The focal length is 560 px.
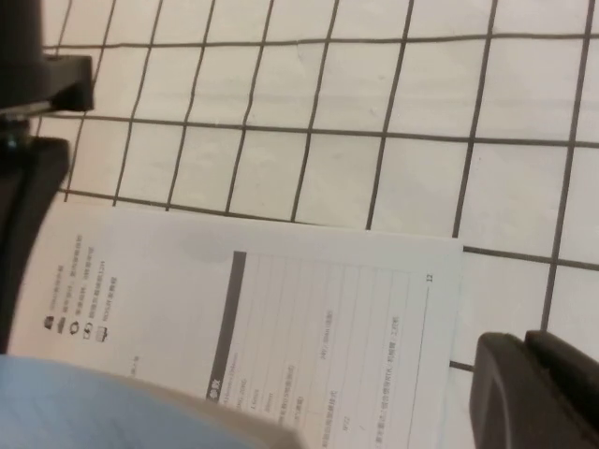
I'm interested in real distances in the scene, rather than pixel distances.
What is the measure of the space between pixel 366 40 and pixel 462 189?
0.324 feet

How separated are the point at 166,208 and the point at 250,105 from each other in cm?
7.9

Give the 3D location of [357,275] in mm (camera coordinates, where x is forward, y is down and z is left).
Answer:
(274, 21, -30)

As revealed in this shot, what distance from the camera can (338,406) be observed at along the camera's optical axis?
0.865 feet

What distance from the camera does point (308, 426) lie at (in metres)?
0.27

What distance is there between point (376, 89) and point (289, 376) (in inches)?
5.97

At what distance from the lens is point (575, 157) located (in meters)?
0.24

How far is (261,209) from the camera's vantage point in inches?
12.09

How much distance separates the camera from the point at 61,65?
19.0cm

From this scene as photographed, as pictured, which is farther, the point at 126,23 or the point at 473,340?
the point at 126,23

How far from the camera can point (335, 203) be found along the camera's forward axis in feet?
0.94

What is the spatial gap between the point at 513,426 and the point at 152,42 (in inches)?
13.87

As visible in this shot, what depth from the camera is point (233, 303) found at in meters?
0.30

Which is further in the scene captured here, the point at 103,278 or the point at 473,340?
the point at 103,278

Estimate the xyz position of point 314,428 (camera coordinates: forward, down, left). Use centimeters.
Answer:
(26.6, 9.2, -0.9)

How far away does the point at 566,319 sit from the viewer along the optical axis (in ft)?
0.75

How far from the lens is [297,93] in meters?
0.31

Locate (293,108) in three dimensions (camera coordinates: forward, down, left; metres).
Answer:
(0.311, -0.068, 0.001)

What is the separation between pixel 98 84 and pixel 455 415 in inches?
12.00

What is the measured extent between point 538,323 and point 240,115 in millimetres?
193

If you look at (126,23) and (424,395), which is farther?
(126,23)
